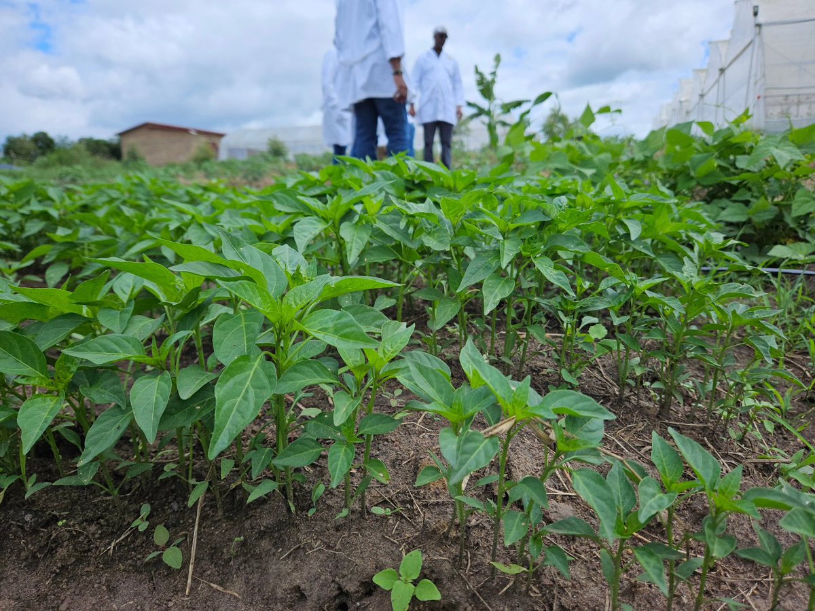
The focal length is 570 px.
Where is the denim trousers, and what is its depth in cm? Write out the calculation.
Position in the image: (369, 126)
Edges: (358, 158), (395, 100)
Size in the image = sqrt((395 - 358)**2 + (158 - 100)**2) = 69 px
Real size ~ 56.2 cm
Distance = focal length * real size / size in the image = 570 * 56.2 / 69 = 464.3 cm
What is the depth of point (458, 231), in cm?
227.8
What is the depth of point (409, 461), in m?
2.079
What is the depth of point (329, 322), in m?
1.724
